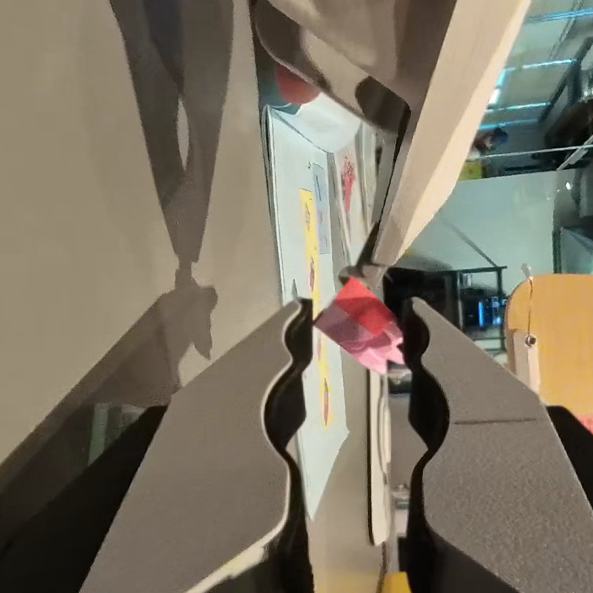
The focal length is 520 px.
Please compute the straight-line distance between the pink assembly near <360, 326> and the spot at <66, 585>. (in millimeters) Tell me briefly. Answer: Roughly 88 millimeters.
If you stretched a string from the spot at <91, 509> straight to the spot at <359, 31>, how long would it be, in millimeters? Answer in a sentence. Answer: I'd say 109 millimeters.
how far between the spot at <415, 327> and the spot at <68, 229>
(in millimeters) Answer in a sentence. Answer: It comes to 76 millimeters.
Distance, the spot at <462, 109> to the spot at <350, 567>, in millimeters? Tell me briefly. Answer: Approximately 345 millimeters.
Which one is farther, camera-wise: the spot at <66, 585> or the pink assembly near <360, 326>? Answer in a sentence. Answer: The pink assembly near <360, 326> lies farther out.
